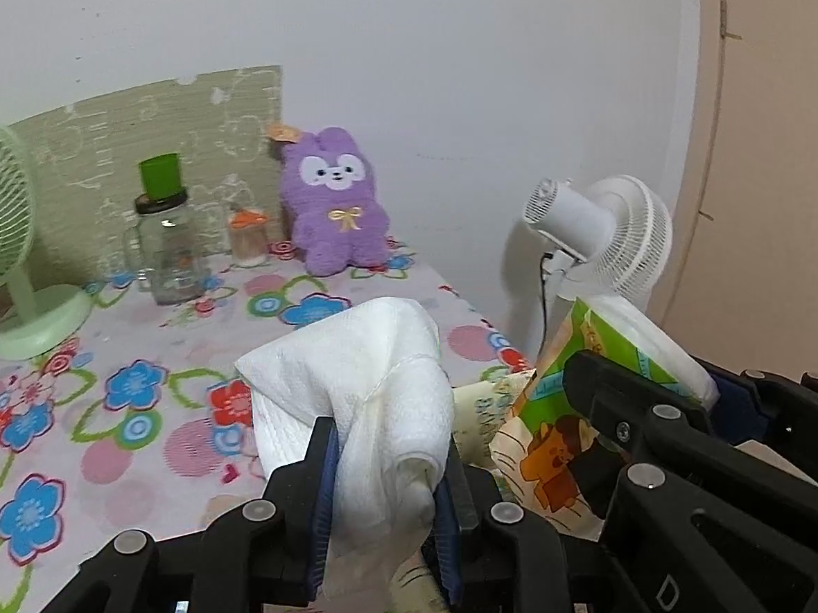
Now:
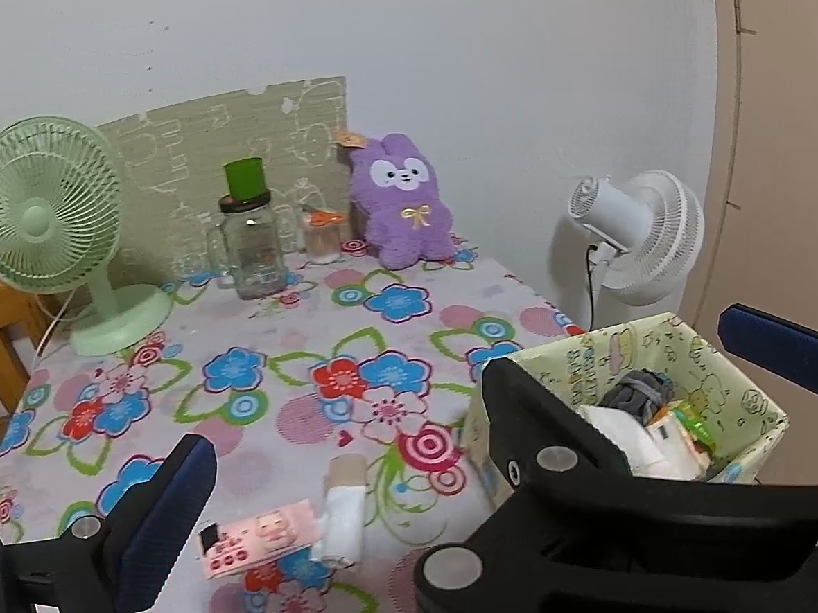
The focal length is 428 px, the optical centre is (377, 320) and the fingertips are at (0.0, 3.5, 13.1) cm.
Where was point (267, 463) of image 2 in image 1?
[151, 495]
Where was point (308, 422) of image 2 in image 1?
[196, 452]
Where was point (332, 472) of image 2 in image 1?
[209, 513]
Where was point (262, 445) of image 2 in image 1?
[148, 474]
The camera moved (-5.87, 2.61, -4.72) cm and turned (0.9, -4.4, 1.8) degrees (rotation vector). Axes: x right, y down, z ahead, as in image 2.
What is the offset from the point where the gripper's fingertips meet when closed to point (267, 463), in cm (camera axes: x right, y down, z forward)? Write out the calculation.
Match in image 1: (151, 495)
Lens distortion: too large to triangulate
Depth by eye ≈ 33.8 cm
Right of the camera ≈ -9.2 cm
Down from the camera ≈ 12.0 cm
Offset = (right, down, depth) − fingertips = (-9.2, 12.0, 33.8) − (0.0, 3.5, 13.1) = (-9.2, 8.5, 20.7) cm
Would closing now pinch that exact spot? no
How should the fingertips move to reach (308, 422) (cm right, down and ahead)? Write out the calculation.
Match in image 1: (196, 452)
Lens distortion: too large to triangulate
Depth by eye ≈ 37.6 cm
Right of the camera ≈ -6.3 cm
Down from the camera ≈ 9.2 cm
Offset = (right, down, depth) − fingertips = (-6.3, 9.2, 37.6) − (0.0, 3.5, 13.1) = (-6.3, 5.7, 24.5) cm
Would closing now pinch that exact spot? no
